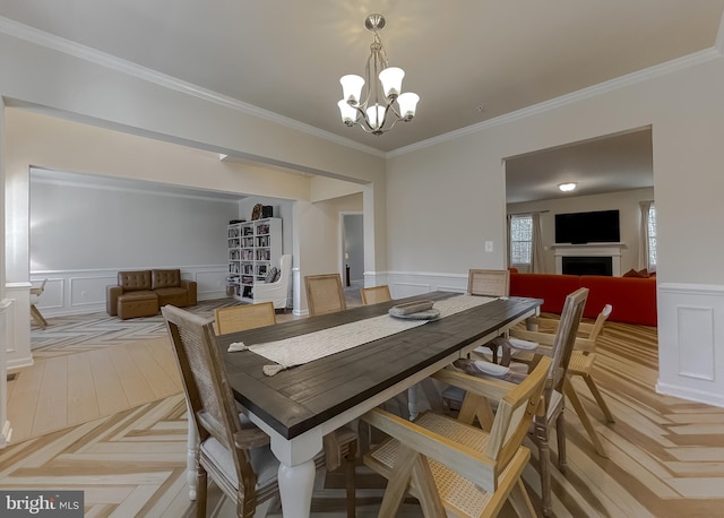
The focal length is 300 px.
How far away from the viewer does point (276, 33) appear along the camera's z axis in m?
2.00

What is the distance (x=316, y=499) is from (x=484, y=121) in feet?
12.1

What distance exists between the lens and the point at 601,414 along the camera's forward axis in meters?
2.12

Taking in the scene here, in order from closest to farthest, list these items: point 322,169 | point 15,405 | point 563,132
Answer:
point 15,405, point 563,132, point 322,169

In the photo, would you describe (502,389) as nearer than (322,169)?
Yes

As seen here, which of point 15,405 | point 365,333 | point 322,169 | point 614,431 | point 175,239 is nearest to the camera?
point 365,333

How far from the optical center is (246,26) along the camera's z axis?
1937mm

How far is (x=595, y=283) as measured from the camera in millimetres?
4816

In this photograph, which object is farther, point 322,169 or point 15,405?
point 322,169

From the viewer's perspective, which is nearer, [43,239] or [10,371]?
[10,371]

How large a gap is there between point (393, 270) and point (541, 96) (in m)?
2.61

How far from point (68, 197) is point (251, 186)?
12.2 feet

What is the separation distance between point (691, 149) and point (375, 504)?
330cm

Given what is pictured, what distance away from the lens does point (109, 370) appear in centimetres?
304

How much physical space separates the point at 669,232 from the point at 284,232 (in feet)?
18.8

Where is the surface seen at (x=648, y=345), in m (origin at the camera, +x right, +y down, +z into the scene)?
(3.38, 1.02, 3.56)

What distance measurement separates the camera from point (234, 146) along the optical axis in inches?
113

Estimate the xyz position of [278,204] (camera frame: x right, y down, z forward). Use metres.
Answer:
(-1.81, -1.19, 6.56)

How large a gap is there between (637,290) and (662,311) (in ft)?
8.29

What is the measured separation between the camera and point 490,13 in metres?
1.84

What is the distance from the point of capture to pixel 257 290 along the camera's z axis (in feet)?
18.5

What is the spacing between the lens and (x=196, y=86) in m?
2.58

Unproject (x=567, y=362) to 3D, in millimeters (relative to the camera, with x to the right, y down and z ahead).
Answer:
(968, 488, 1424)
